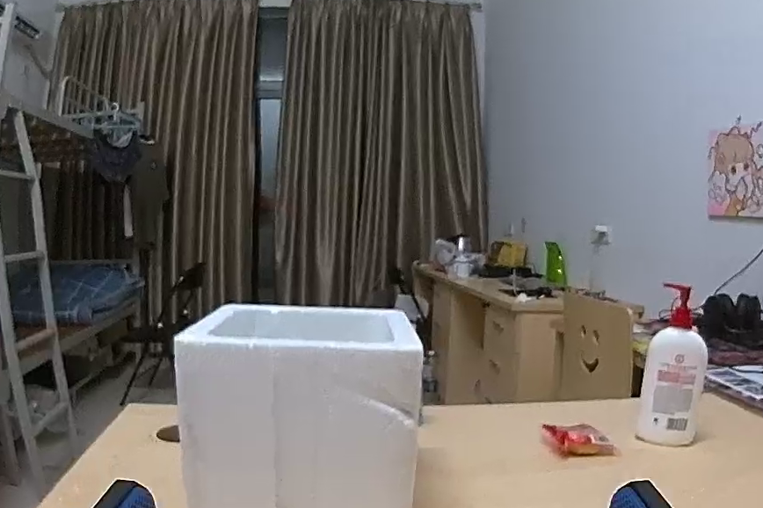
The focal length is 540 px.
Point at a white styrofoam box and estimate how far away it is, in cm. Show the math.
Position in the image: (296, 402)
Endpoints: (179, 419), (416, 428)
Span in the image = √((416 − 179)² + (428 − 419)²) = 237 px
Actual span ≈ 17.2 cm
Distance from the camera = focal length × actual span ÷ span in the image = 540 × 17.2 ÷ 237 = 39.2 cm
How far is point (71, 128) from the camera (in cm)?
220.1
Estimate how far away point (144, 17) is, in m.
3.273
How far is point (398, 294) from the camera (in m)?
3.367
